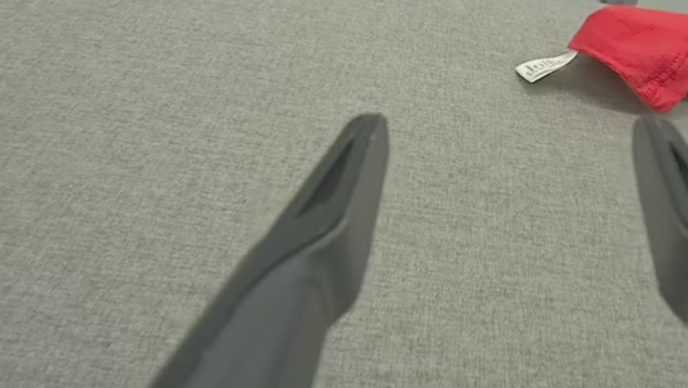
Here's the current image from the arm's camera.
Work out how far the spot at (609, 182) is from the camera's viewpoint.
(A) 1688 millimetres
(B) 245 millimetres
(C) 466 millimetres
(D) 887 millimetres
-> B
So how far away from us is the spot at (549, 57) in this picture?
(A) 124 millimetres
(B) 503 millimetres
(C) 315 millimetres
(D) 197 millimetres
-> C
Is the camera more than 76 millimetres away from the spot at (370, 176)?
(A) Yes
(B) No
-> A
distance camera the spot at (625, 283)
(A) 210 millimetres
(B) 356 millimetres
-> A
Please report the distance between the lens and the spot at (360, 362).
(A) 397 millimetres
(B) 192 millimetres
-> B
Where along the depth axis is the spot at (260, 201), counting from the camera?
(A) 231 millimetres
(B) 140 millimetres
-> A
